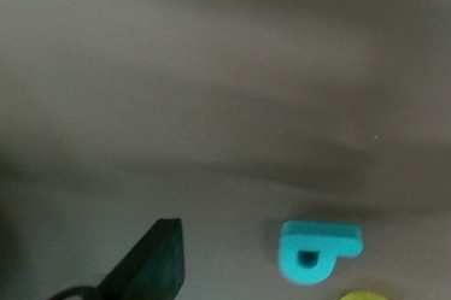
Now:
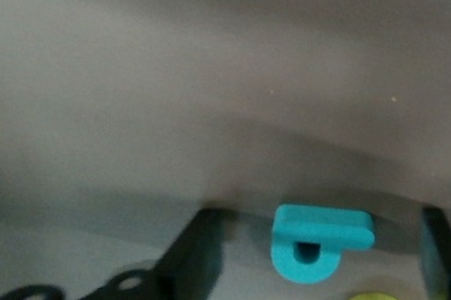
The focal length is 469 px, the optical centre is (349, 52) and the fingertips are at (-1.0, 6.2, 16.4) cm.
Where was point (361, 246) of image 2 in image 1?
[352, 253]
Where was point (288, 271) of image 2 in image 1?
[292, 274]
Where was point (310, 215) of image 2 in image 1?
[313, 229]
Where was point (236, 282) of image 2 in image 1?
[237, 273]
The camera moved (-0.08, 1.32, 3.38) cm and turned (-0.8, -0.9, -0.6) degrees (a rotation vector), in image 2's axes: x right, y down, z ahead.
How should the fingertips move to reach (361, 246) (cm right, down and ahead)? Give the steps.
Match in image 1: (352, 253)
Lens distortion: small
With the camera's turn undone = (352, 253) rotated by (0.8, 0.9, 0.6) degrees = (357, 245)
Shift in x = 357 − 361 = -4 px, too small to triangulate
Depth ≈ 14.5 cm
Right of the camera = (x − centre x) × depth ÷ focal length = (361 − 349) × 14.5 ÷ 469 = 0.4 cm
Down from the camera = (y − centre y) × depth ÷ focal length = (246 − 52) × 14.5 ÷ 469 = 6.0 cm
From the fingertips = (right, down, depth) − fingertips = (0.4, 6.0, 14.5) − (-1.0, 6.2, 16.4) = (1.4, -0.2, -1.9) cm
Between the fingers? yes
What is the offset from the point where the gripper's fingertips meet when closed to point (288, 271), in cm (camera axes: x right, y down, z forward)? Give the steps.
Match in image 1: (292, 274)
Lens distortion: small, but the shift is too small to rely on once the turn is undone
Depth ≈ 14.8 cm
Right of the camera = (x − centre x) × depth ÷ focal length = (288 − 349) × 14.8 ÷ 469 = -1.9 cm
Down from the camera = (y − centre y) × depth ÷ focal length = (271 − 52) × 14.8 ÷ 469 = 6.9 cm
From the fingertips = (right, down, depth) − fingertips = (-1.9, 6.9, 14.8) − (-1.0, 6.2, 16.4) = (-0.9, 0.7, -1.6) cm
Between the fingers? yes
